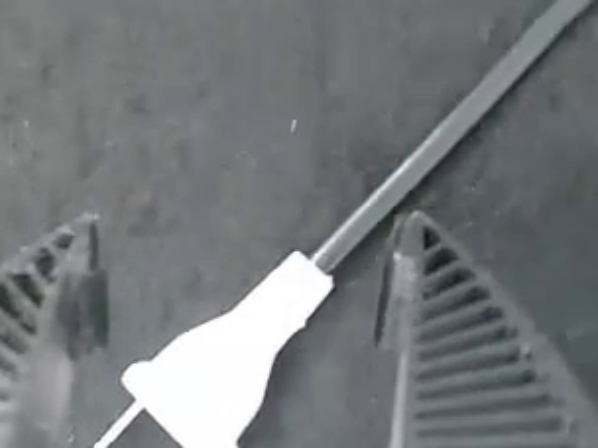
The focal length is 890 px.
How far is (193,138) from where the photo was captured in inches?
6.92

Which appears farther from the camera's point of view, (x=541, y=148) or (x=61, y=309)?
(x=541, y=148)

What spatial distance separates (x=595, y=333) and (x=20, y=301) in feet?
0.322

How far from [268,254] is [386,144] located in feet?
0.099

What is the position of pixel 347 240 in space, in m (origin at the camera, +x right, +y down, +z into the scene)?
(0.009, 0.003, 0.169)

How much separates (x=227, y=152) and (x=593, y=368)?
2.90 inches

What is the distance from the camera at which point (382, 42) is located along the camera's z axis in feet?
0.564

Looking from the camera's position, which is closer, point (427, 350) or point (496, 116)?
point (427, 350)

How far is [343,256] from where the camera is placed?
6.63 inches

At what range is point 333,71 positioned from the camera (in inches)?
6.81

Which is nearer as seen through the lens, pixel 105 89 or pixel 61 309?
pixel 61 309

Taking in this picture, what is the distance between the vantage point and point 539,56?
0.548ft

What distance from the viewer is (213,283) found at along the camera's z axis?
17.2cm

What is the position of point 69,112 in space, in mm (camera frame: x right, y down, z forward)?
(-47, -23, 181)

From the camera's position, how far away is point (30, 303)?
0.355 feet

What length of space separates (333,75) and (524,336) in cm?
7.8

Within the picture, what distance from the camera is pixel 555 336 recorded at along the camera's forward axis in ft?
0.529

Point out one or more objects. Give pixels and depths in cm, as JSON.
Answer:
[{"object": "white plug", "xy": [219, 376], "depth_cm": 16.4}]
